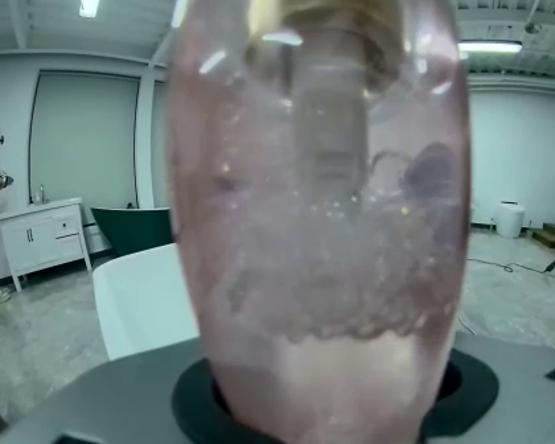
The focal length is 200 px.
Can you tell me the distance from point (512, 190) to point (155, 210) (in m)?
5.338

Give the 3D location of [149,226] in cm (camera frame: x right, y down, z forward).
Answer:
(-161.1, 5.4, 245.1)

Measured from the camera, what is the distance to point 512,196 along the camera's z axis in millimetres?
1812

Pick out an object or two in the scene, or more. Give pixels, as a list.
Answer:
- bottle [317,220]

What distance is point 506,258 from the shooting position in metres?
1.185

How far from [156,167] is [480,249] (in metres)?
4.679

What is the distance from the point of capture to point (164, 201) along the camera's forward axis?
321.9 cm

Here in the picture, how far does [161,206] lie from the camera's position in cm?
319.8

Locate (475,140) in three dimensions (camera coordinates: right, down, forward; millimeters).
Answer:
(3217, -1448, 2154)

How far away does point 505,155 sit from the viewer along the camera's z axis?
1.805m

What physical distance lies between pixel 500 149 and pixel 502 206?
1036 mm

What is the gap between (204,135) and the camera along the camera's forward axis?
0.090 metres

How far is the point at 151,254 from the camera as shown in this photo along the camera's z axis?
58.4 cm

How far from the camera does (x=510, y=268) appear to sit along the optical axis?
3.261 feet
